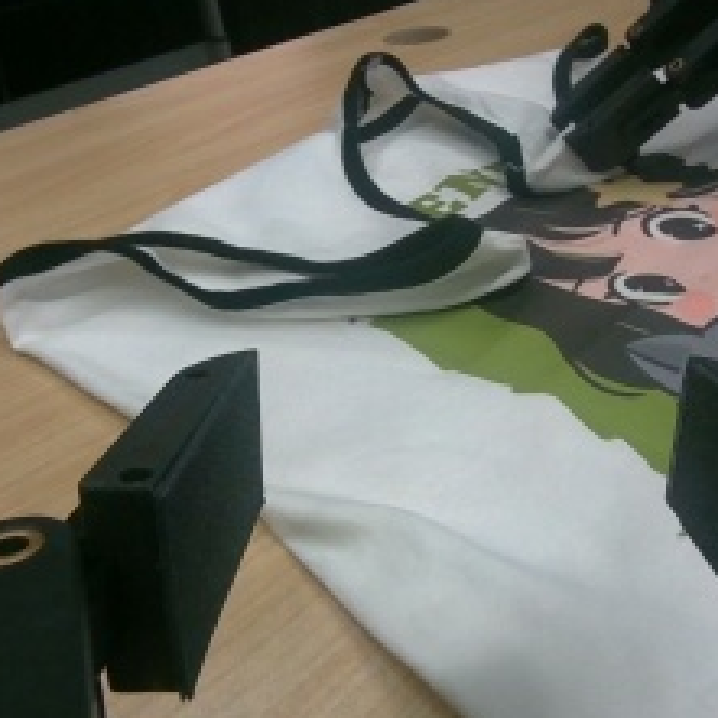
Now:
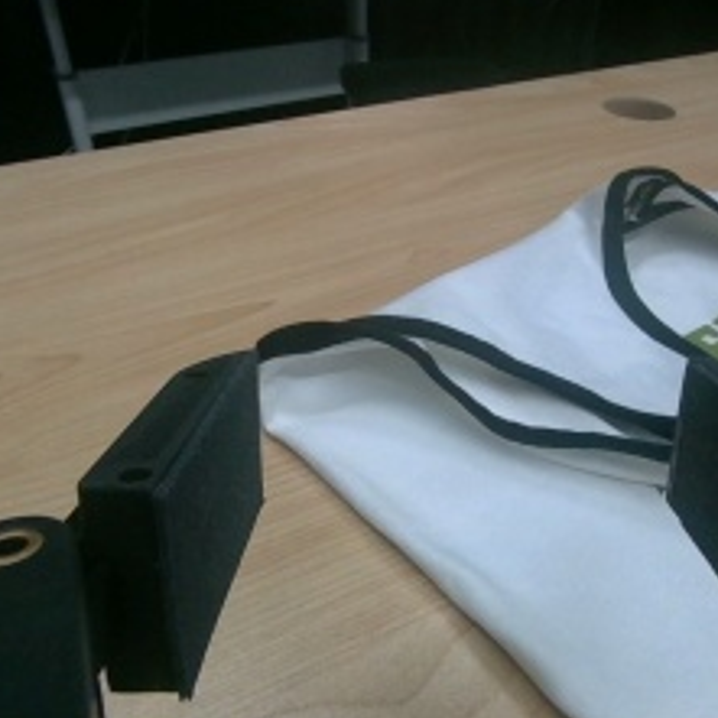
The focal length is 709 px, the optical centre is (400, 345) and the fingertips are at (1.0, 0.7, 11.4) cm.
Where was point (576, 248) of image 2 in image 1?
[323, 151]
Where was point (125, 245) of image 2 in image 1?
out of view
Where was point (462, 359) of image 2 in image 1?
[190, 256]
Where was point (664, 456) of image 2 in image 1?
[344, 289]
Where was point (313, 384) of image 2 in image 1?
[58, 304]
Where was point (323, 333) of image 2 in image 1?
[56, 253]
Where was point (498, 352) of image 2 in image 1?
[221, 243]
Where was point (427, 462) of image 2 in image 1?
[154, 344]
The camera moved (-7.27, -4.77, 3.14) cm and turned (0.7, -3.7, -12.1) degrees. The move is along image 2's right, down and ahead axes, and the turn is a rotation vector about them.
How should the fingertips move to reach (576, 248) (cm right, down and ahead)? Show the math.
Same point in image 1: (323, 151)
Lens distortion: small
With the camera's turn undone = (323, 151) rotated by (-0.7, 3.7, 12.1) degrees = (410, 154)
Disparity in x = 410 - 576 = -166 px
Pixels from centre = 410 - 400 = 10 px
Depth = (focal length * move right - pixels from centre * move ahead) / disparity = (709 * (-7.27) - 10 * 3.14) / (-166) = (-5154.43 - 31.4) / (-166) = -5185.83 / (-166) = 31.2 cm
Right of the camera = (x - centre x) * depth / focal length = (576 - 400) * 31.2 / 709 = 7.7 cm
Down from the camera = (y - centre y) * depth / focal length = (248 - 345) * 31.2 / 709 = -4.3 cm
From the fingertips = (right, down, depth) - fingertips = (7.7, -4.3, 31.2) - (1.0, 0.7, 11.4) = (6.7, -5.0, 19.8) cm
If I closed now, would that point be between the fingertips? no
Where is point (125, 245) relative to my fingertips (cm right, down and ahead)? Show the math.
Same point in image 1: out of view, so can't triangulate
Estimated depth ~ 31.2 cm
Right of the camera = (x - centre x) * depth / focal length = (125 - 400) * 31.2 / 709 = -12.1 cm
Down from the camera = (y - centre y) * depth / focal length = (245 - 345) * 31.2 / 709 = -4.4 cm
From the fingertips = (right, down, depth) - fingertips = (-12.1, -4.4, 31.2) - (1.0, 0.7, 11.4) = (-13.1, -5.1, 19.8) cm
If I closed now, would that point be between the fingertips? no
